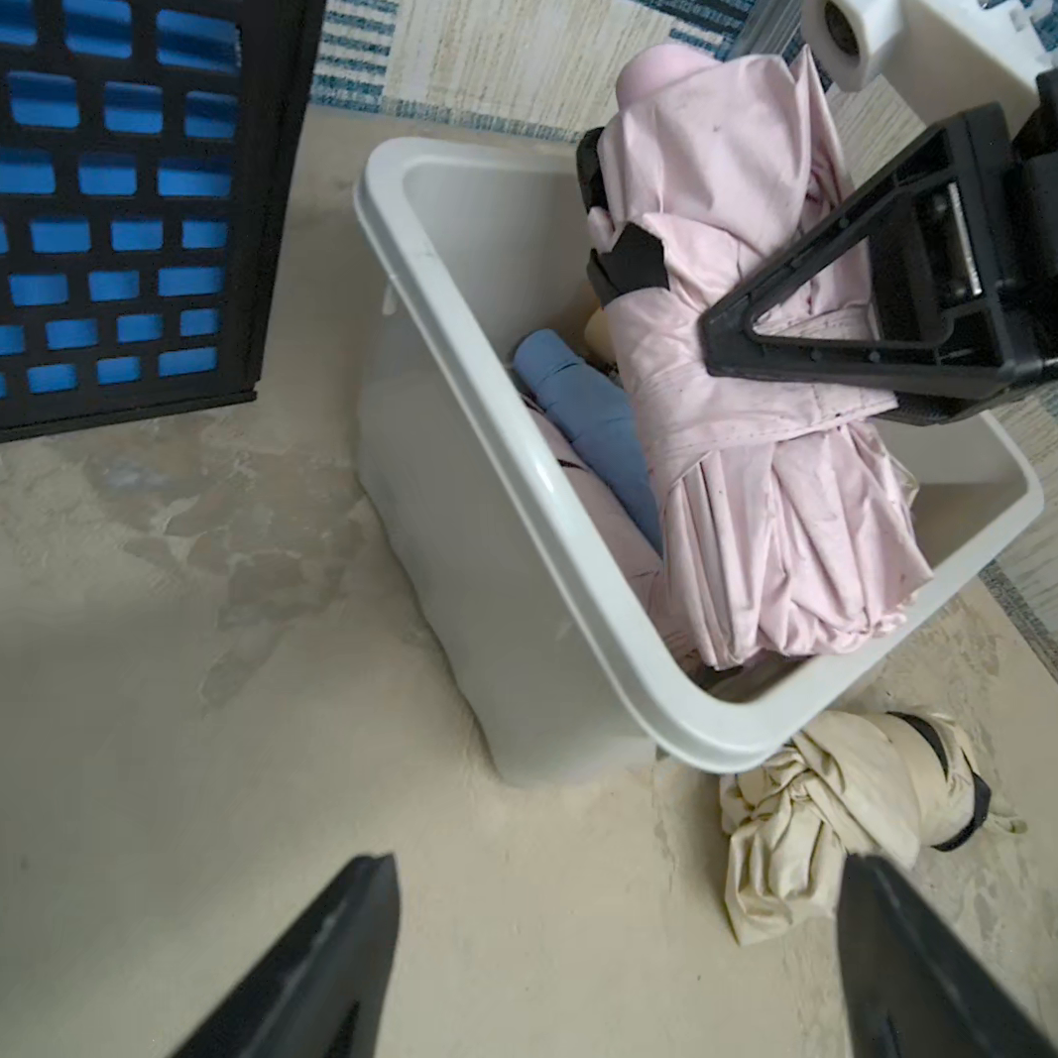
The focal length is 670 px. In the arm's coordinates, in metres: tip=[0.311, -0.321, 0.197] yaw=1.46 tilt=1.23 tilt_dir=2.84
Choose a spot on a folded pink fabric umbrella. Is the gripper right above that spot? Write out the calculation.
Folded pink fabric umbrella: at (745, 510)
Going straight down, the gripper lands at: (364, 1021)
Error right in the picture: about 0.049 m
Error up in the picture: about 0.102 m
Picture right, in the arm's axes = (cos(yaw), sin(yaw)) = (cos(1.46), sin(1.46)) = (0.111, 0.994)
Picture up, in the arm's axes = (-sin(yaw), cos(yaw)) = (-0.994, 0.111)
Move = error right * picture right + error up * picture up = 0.049 * (0.111, 0.994) + 0.102 * (-0.994, 0.111) = (-0.096, 0.060) m
Goal = tip + move = (0.311, -0.321) + (-0.096, 0.060) = (0.215, -0.261) m
Distance to move = sqrt((-0.096)^2 + 0.060^2) = 0.113 m
Lined up (within 0.02 m)? 0.113 >= 0.02, so no
